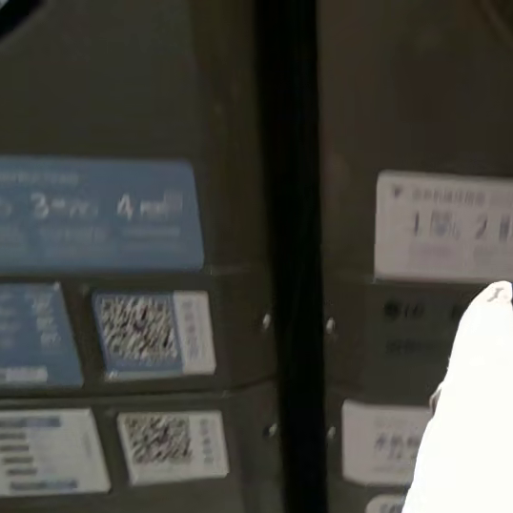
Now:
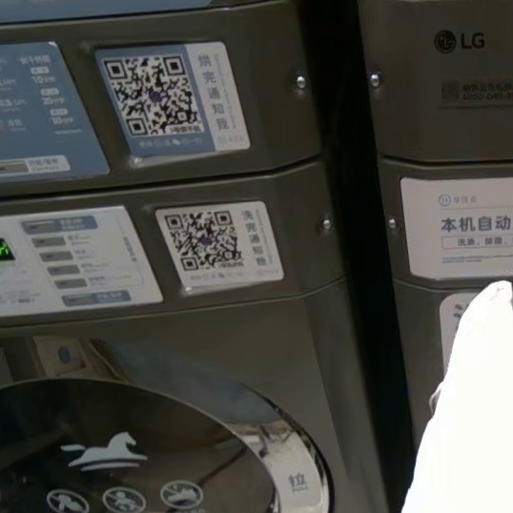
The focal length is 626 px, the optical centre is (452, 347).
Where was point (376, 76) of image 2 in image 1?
[331, 324]
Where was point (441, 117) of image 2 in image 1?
[383, 361]
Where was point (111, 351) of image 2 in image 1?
out of view
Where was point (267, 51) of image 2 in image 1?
[241, 300]
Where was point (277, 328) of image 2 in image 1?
out of view
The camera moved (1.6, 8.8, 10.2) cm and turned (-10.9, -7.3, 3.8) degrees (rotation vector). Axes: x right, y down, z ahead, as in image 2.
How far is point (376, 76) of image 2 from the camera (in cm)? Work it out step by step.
Same point in image 1: (331, 324)
Lens distortion: small
Corrected for the turn = (331, 324) rotated by (10.9, 7.3, -3.8) degrees = (405, 209)
Disparity in y = 209 - 76 = 133 px
Pixels from centre = 209 - 347 = -138 px
Depth = (focal length · move down - pixels from centre · move ahead) / disparity = (626 · 8.8 - (-138) · 10.2) / 133 = (5508.8 - (-1407.6)) / 133 = 6916.4 / 133 = 52.0 cm
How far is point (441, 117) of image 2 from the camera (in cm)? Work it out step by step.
Same point in image 1: (383, 361)
Lens distortion: small
Corrected for the turn = (383, 361) rotated by (10.9, 7.3, -3.8) degrees = (460, 243)
Disparity in y = 243 - 117 = 126 px
Pixels from centre = 243 - 347 = -104 px
Depth = (focal length · move down - pixels from centre · move ahead) / disparity = (626 · 8.8 - (-104) · 10.2) / 126 = (5508.8 - (-1060.8)) / 126 = 6569.6 / 126 = 52.1 cm
